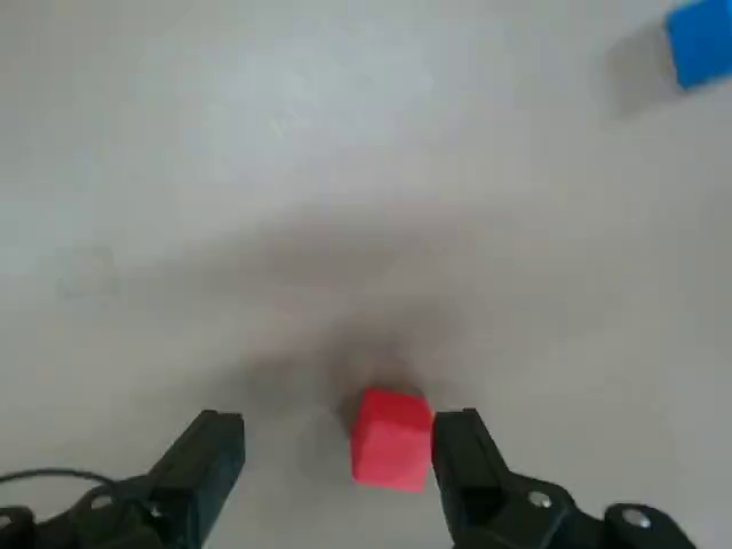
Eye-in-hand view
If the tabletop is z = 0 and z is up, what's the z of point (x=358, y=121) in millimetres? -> around 0 millimetres
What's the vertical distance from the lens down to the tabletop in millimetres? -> around 224 millimetres
